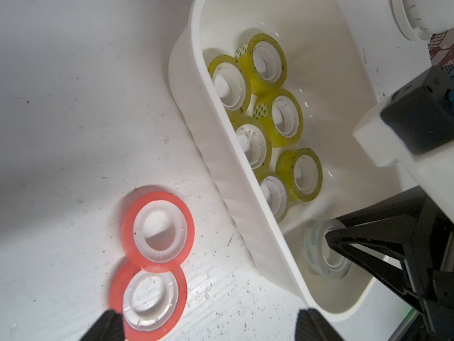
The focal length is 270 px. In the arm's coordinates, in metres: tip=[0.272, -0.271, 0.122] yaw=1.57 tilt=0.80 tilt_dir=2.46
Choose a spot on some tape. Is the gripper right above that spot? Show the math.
Tape: pixel (149, 323)
Where the gripper would land: (128, 264)
Error right in the image ~ 0.017 m
Error up in the image ~ -0.040 m
Image right, in the arm's axes = (cos(yaw), sin(yaw)) = (cos(1.57), sin(1.57)) = (0.001, 1.000)
Image up, in the arm's axes = (-sin(yaw), cos(yaw)) = (-1.000, 0.001)
Move = error right * image right + error up * image up = 0.017 * (0.001, 1.000) + (-0.040) * (-1.000, 0.001) = (0.040, 0.017) m
New position = tip + move = (0.272, -0.271) + (0.040, 0.017) = (0.312, -0.254) m
Length of the move = sqrt(0.040**2 + 0.017**2) = 0.043 m
Lined up (within 0.02 m)? 0.043 >= 0.02, so no
